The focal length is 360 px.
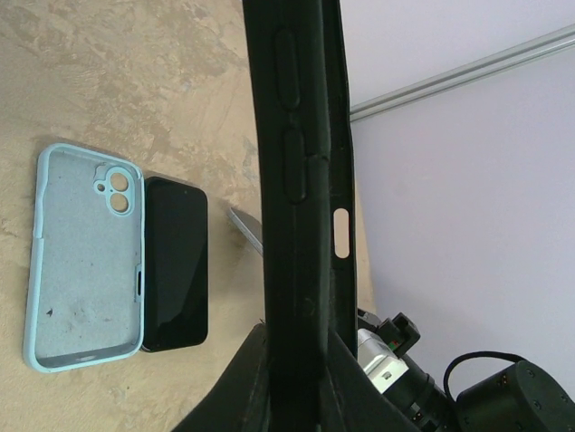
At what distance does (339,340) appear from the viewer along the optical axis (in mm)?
80

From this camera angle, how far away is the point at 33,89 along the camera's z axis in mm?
246

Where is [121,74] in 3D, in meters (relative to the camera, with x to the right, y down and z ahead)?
(-0.146, -0.124, 0.310)

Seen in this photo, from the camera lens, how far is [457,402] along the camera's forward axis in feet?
0.896

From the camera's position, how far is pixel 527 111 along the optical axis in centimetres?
67.4

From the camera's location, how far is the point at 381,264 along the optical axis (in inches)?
31.21

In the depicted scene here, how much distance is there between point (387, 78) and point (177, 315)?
25.84 inches

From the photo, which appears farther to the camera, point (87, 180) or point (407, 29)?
point (407, 29)

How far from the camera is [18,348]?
21.0 cm

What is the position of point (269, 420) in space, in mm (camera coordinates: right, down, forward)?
(-4, 40, 68)

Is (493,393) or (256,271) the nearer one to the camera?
(493,393)

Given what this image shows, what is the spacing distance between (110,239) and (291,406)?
244 mm

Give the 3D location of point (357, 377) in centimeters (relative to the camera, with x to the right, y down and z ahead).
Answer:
(1.3, 2.9, 6.4)

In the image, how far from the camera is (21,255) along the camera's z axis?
0.723 ft

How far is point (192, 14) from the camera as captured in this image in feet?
1.337

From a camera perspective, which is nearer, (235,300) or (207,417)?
(207,417)

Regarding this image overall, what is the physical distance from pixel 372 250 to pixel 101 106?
64.5 centimetres

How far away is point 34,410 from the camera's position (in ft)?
0.693

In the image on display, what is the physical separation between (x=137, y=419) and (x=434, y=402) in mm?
232

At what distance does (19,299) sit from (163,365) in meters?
0.121

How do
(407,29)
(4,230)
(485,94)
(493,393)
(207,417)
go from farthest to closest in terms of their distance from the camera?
(485,94) > (407,29) > (493,393) > (4,230) > (207,417)

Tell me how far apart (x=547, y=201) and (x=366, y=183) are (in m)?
0.353

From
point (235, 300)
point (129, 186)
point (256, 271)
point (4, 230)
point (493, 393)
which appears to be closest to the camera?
point (4, 230)
